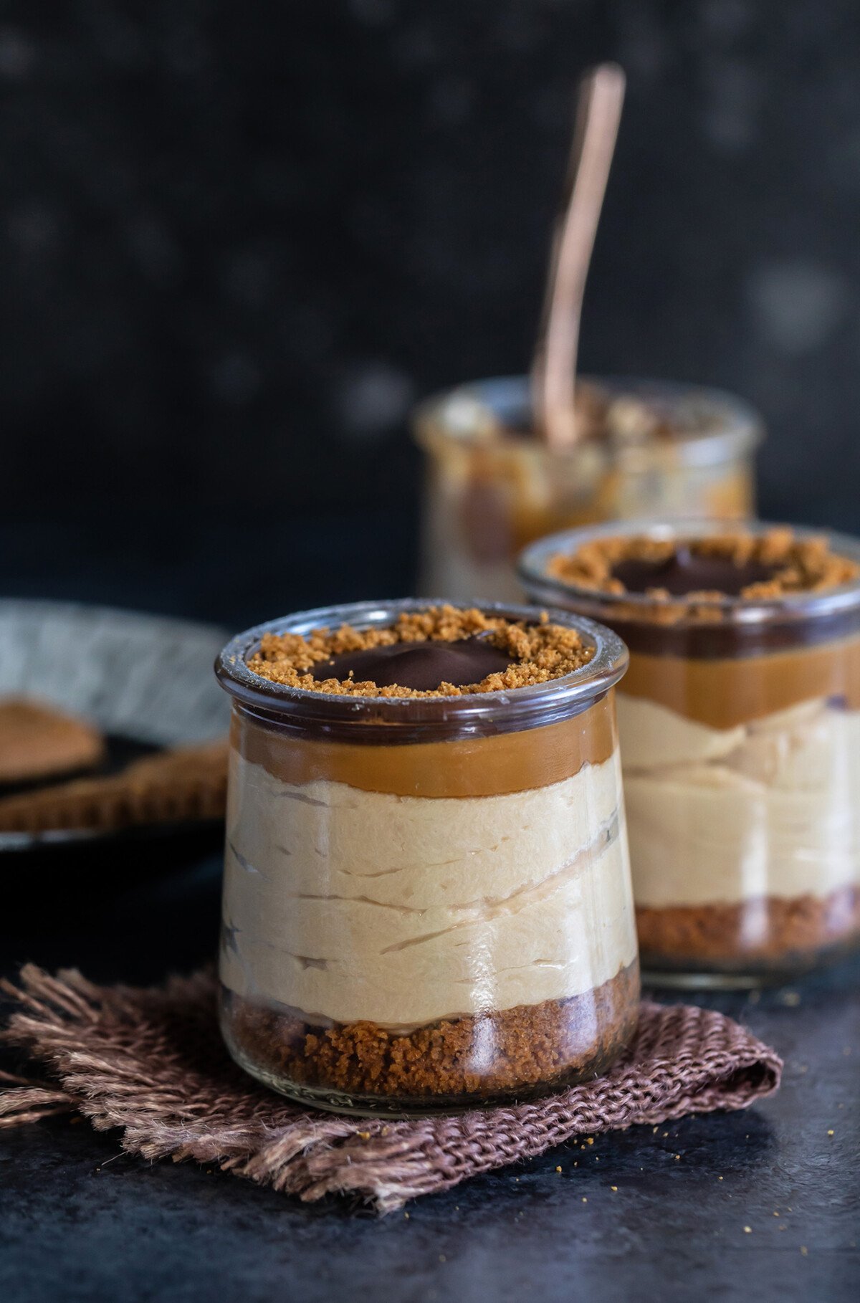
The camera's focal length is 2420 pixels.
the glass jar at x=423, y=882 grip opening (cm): 8.3
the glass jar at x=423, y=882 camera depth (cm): 38.9
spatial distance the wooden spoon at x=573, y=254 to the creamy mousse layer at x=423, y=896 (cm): 26.1
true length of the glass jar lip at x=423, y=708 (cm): 6.6
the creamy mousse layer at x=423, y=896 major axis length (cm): 6.6
